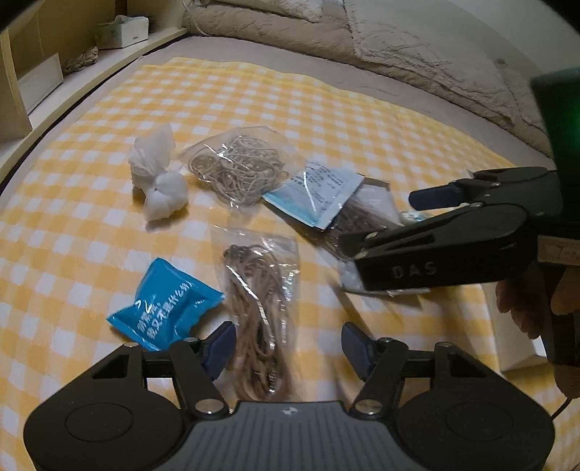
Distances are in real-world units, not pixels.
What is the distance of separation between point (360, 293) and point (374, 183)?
133 millimetres

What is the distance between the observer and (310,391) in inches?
6.69

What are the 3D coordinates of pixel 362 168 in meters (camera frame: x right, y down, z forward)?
(0.097, -0.128, 0.336)

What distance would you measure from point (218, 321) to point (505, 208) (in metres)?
0.19

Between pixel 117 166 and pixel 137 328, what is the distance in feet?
0.63

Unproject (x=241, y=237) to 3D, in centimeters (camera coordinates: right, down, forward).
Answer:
(-4.1, -2.3, 22.4)

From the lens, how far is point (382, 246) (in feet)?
0.44

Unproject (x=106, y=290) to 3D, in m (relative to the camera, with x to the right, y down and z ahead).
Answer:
(-0.137, 0.019, 0.168)

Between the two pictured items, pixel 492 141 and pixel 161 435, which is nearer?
pixel 161 435

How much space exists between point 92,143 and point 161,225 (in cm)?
18.1

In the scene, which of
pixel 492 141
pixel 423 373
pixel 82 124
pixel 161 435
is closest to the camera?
pixel 161 435

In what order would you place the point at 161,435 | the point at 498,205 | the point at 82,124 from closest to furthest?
the point at 161,435 → the point at 498,205 → the point at 82,124

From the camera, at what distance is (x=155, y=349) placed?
0.14 meters

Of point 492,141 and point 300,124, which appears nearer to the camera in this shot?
point 300,124

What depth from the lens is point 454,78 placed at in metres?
0.62

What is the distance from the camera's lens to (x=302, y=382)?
0.563ft

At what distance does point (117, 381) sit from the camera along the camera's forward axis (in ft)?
0.20

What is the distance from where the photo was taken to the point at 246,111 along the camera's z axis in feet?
1.14

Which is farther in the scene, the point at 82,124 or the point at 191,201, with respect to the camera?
the point at 82,124

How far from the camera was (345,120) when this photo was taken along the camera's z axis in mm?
407

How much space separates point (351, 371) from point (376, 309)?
60 millimetres

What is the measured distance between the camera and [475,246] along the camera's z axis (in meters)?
0.09

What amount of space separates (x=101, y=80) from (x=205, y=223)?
0.43 meters
